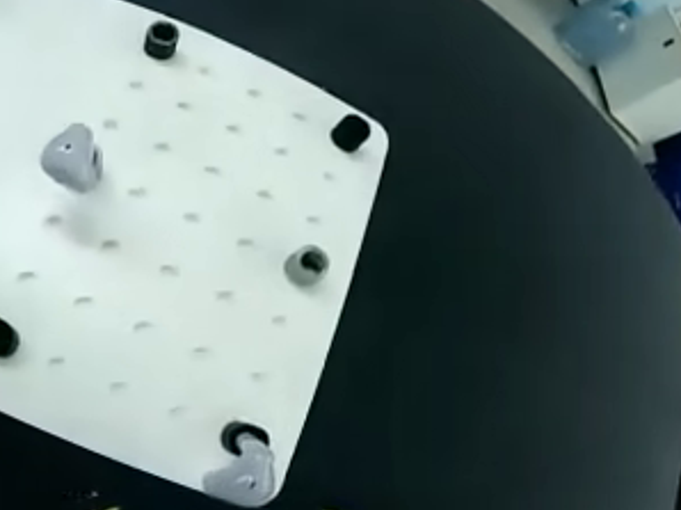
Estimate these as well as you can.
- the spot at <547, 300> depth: 0.245m
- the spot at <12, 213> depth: 0.124m
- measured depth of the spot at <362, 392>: 0.174m
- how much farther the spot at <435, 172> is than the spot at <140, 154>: 0.075m
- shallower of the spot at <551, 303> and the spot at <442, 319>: the spot at <442, 319>
